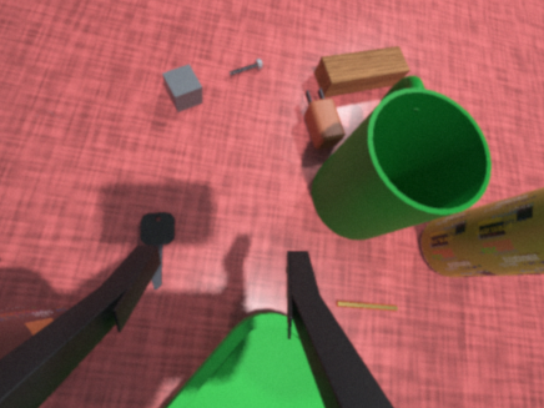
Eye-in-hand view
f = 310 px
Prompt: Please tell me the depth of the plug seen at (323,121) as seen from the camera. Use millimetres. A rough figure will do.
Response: 268

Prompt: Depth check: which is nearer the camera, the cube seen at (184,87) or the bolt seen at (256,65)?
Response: cube

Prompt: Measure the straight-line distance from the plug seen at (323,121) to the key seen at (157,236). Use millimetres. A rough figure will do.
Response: 164

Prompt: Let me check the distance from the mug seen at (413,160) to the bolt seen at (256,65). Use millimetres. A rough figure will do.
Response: 164

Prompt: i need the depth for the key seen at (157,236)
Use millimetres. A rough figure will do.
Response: 239

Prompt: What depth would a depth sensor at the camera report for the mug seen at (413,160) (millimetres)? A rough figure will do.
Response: 251

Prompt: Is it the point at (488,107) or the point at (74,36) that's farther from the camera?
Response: point at (488,107)

